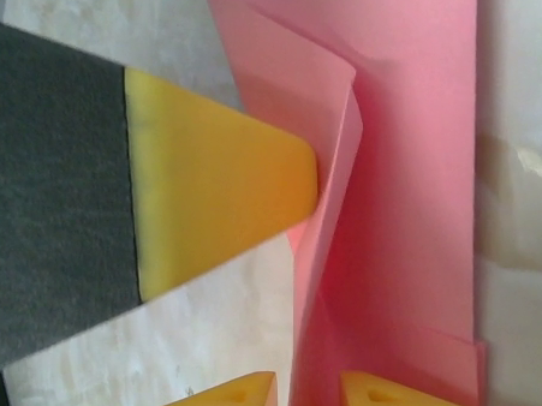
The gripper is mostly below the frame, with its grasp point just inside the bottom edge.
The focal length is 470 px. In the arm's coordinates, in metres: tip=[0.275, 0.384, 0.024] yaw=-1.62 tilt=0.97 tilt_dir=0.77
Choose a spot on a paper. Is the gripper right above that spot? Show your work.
Paper: pixel (345, 21)
Where the gripper would land: (313, 393)
Offset right in the image ~ 0.006 m
Offset up in the image ~ 0.078 m
Image right, in the arm's axes = (cos(yaw), sin(yaw)) = (cos(-1.62), sin(-1.62)) = (-0.049, -0.999)
Image up, in the arm's axes = (-sin(yaw), cos(yaw)) = (0.999, -0.049)
Move = offset right * image right + offset up * image up = 0.006 * (-0.049, -0.999) + 0.078 * (0.999, -0.049) = (0.078, -0.010) m
New position = tip + move = (0.275, 0.384) + (0.078, -0.010) = (0.353, 0.374) m
Length of the move = sqrt(0.078**2 + (-0.010)**2) = 0.079 m
Lined up (within 0.02 m)? 0.079 >= 0.02, so no
